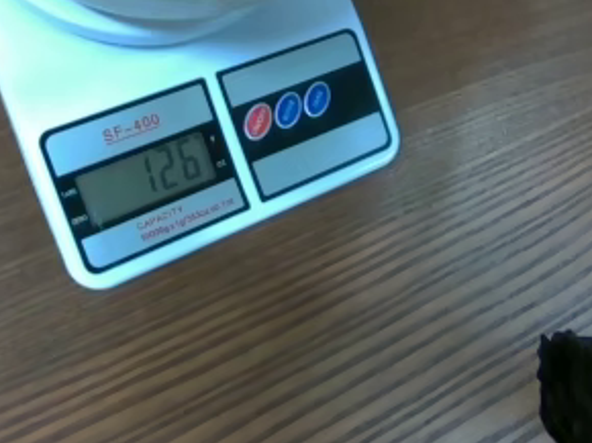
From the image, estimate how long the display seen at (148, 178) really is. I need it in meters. 0.051
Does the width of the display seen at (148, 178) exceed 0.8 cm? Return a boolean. True
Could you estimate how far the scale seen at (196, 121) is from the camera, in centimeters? 26.3
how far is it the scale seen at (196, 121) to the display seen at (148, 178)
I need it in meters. 0.030
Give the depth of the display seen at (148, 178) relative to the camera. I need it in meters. 0.254
